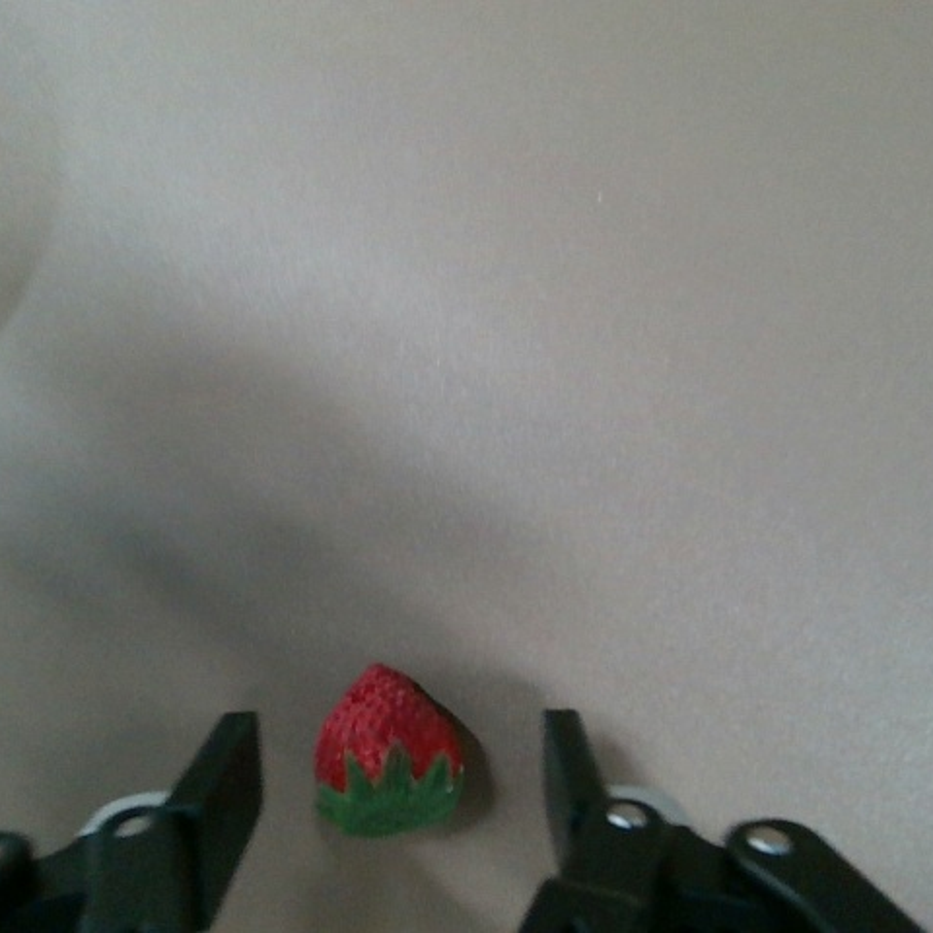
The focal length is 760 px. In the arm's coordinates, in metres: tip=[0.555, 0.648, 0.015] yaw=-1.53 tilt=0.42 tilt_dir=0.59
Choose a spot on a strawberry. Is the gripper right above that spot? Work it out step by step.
Strawberry: pixel (389, 780)
Where the gripper would land: (400, 743)
Error right in the picture ≈ -0.001 m
Error up in the picture ≈ -0.007 m
Picture right, in the arm's axes = (cos(yaw), sin(yaw)) = (cos(-1.53), sin(-1.53)) = (0.041, -0.999)
Picture up, in the arm's axes = (-sin(yaw), cos(yaw)) = (0.999, 0.041)
Move = error right × picture right + error up × picture up = -0.001 × (0.041, -0.999) + (-0.007) × (0.999, 0.041) = (-0.007, 0.001) m
Goal = tip + move = (0.555, 0.648) + (-0.007, 0.001) = (0.548, 0.649) m
Distance to move = √((-0.007)² + 0.001²) = 0.007 m
Lined up (within 0.02 m)? 0.007 < 0.02, so yes
